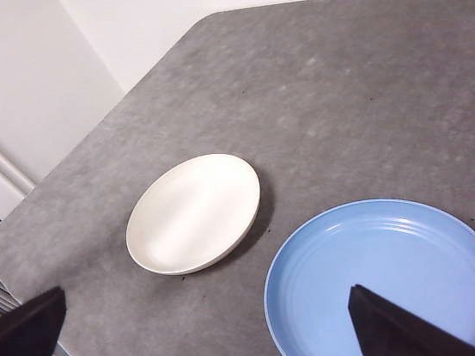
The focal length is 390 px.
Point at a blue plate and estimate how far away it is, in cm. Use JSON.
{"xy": [382, 260], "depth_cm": 37.8}
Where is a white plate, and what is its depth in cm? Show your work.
Position in the image: (193, 214)
Endpoints: (135, 261), (253, 169)
Size in pixels = √((253 - 135)² + (261 - 169)²) = 150 px
Real size ≈ 19.6 cm
Depth = focal length · real size / size in pixels = 390 · 19.6 / 150 = 51.0 cm
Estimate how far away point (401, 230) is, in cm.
38.5
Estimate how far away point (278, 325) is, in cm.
37.1
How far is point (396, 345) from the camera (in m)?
0.096
